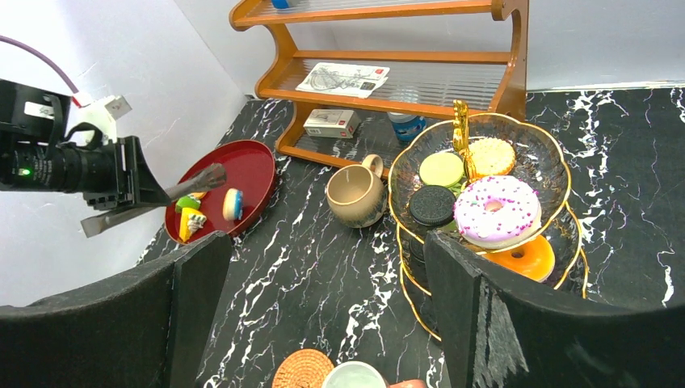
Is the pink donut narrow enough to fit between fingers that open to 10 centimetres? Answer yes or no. Yes
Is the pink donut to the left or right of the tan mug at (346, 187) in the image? right
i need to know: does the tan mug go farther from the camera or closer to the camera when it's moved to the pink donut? closer
